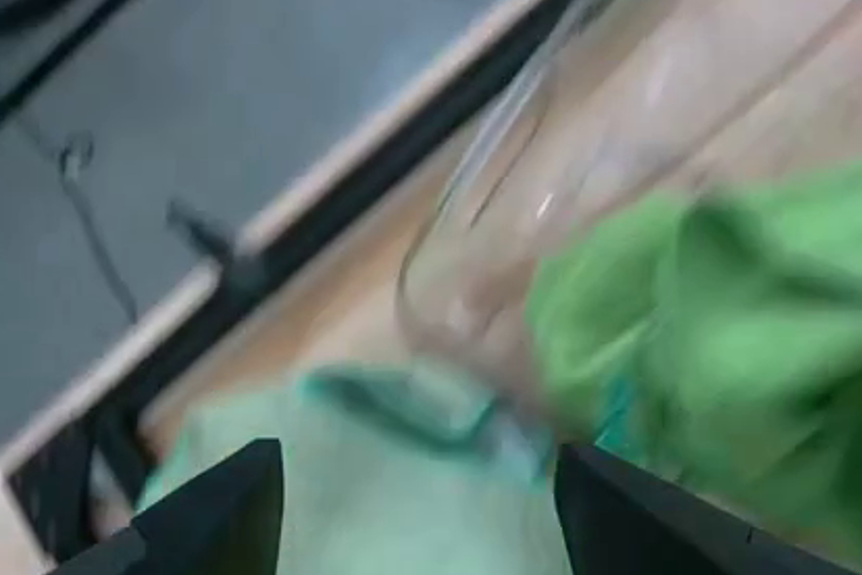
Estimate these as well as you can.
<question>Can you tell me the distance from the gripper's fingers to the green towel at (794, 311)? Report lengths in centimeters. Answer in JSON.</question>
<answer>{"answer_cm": 16.9}</answer>
